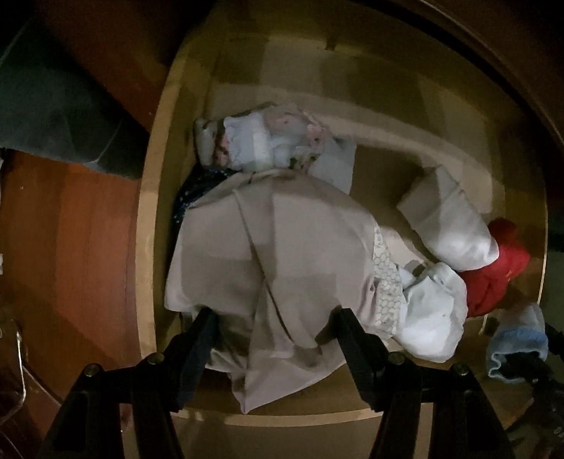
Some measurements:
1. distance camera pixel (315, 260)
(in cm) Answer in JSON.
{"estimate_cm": 10.3}
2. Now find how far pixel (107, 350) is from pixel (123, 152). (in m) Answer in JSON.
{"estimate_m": 0.484}
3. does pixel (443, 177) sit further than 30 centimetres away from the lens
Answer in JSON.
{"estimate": false}
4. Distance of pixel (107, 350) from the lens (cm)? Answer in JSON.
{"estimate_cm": 38.6}
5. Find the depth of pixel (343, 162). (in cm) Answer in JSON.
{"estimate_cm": 13.4}
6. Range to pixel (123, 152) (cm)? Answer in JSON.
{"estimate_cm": 18.2}
